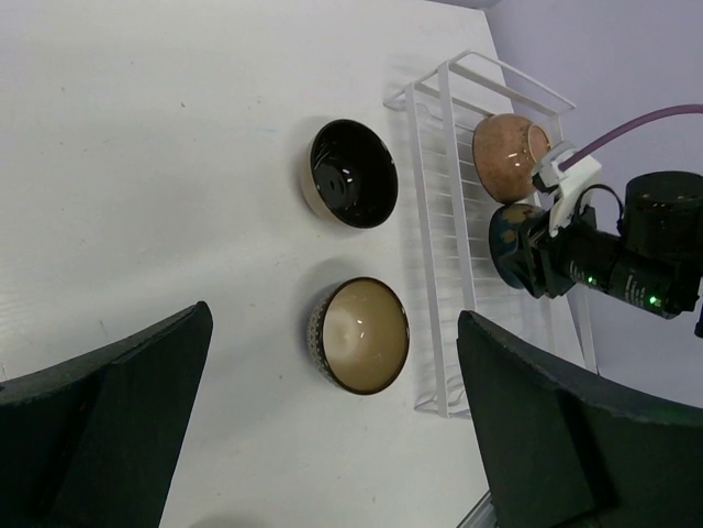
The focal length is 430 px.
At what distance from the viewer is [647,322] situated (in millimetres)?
751

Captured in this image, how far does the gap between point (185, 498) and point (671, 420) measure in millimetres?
381

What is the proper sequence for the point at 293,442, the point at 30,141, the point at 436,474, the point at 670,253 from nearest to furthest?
the point at 30,141, the point at 670,253, the point at 293,442, the point at 436,474

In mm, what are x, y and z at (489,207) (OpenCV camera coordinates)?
(220, -94, 676)

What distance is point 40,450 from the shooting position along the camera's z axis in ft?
0.224

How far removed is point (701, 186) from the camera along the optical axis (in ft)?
1.058

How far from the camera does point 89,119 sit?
0.342 meters

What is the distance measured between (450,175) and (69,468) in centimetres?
45.2

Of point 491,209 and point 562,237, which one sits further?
point 491,209

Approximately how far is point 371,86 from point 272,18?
0.479 ft

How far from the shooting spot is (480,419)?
0.121 meters

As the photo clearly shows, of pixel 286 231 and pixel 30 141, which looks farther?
pixel 286 231

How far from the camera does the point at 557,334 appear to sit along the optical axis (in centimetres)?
75.7

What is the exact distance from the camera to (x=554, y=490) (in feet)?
0.257

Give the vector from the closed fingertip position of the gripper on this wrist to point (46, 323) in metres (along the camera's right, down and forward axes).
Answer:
(-0.213, 0.023, 0.157)

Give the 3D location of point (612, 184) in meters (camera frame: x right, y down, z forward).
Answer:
(0.450, -0.141, 0.730)

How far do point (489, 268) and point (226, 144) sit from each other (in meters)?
0.428

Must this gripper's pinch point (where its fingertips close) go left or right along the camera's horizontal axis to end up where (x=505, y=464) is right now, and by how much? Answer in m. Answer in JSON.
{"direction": "right", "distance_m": 0.043}

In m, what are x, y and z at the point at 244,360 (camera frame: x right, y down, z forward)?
(-0.097, 0.086, 0.395)

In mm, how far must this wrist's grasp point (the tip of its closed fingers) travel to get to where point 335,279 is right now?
323

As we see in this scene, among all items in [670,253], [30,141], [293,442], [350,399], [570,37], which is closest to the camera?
[30,141]

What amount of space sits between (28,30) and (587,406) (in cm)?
43.3

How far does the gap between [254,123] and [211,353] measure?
0.756 ft

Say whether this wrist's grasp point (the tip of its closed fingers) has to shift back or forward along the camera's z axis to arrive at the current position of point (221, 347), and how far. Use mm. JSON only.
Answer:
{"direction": "forward", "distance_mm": 234}

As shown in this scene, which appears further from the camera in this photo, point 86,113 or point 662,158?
point 662,158

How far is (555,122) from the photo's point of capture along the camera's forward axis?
2.093 feet

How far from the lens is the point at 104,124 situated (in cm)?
34.9
